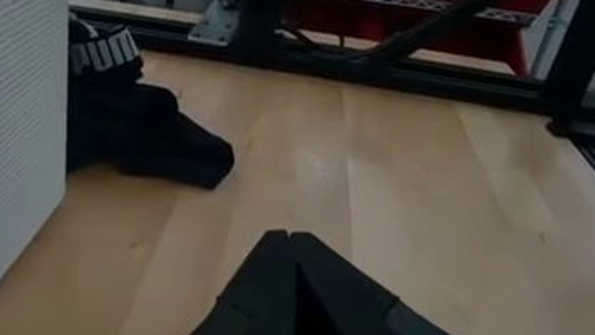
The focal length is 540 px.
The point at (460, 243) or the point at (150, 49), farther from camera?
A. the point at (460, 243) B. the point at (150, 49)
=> B
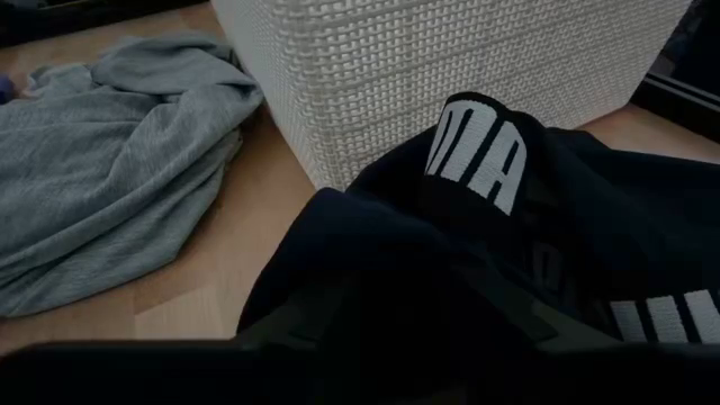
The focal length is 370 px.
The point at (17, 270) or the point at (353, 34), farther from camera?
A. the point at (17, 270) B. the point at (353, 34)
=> A
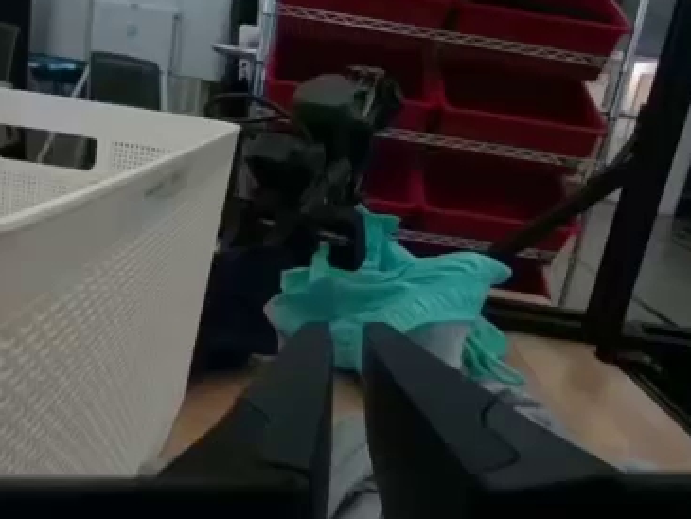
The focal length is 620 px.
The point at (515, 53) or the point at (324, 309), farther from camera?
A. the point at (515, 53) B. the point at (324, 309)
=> A
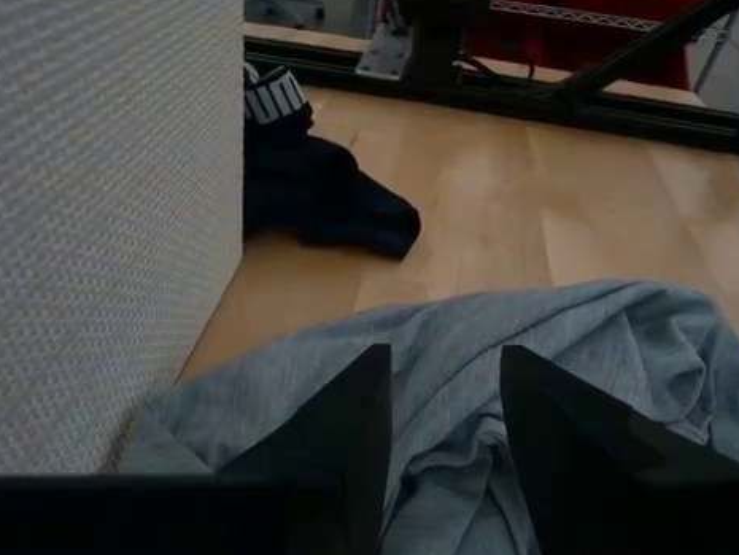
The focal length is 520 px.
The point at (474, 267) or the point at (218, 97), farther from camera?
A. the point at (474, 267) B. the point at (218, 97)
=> A
